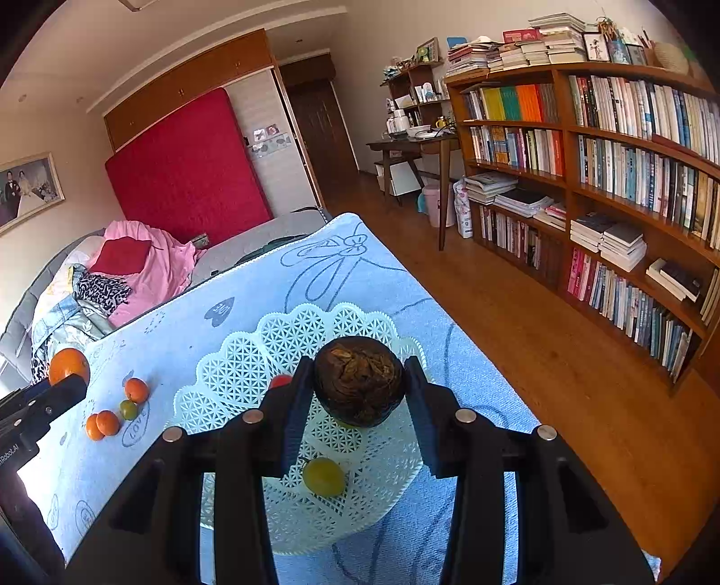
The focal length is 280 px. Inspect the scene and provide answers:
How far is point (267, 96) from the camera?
8.418 feet

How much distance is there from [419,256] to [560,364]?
1.18m

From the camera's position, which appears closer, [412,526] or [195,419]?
[412,526]

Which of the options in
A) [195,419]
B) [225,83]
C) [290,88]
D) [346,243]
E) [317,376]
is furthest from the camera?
[290,88]

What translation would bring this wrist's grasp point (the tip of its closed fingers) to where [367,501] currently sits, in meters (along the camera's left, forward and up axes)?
(-0.006, 0.003, -0.087)

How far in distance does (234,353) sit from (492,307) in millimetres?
1276

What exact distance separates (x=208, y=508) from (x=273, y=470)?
14.5cm

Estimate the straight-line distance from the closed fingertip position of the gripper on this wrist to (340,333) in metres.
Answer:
0.12

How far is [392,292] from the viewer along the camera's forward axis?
339 millimetres

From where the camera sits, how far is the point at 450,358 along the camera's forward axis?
23.7 centimetres

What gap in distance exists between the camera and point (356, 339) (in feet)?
0.40

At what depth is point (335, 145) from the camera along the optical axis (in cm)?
491.9

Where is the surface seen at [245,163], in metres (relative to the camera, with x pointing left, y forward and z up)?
(1.213, 2.609, 1.443)

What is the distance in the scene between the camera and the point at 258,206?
9.396 feet

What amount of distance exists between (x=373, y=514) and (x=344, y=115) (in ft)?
18.30

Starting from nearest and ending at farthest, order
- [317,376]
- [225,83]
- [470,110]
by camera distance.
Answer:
[317,376] → [470,110] → [225,83]

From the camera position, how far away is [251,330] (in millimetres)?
348

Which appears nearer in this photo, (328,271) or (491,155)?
(328,271)

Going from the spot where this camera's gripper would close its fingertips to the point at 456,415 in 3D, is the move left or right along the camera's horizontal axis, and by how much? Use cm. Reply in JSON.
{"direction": "right", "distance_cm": 2.9}

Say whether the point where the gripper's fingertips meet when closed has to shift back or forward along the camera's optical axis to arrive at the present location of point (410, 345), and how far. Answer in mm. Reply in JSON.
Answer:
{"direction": "forward", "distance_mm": 62}

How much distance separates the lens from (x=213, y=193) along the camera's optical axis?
8.660ft

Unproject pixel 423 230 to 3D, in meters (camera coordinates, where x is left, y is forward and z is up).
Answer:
(-0.545, 2.166, 0.528)

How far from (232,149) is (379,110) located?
1.87 m

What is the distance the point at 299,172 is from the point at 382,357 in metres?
3.48

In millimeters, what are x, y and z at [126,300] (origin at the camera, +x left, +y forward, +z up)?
(1183, 1058, -27)

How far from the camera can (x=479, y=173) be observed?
59.18 inches

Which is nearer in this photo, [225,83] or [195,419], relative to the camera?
[195,419]
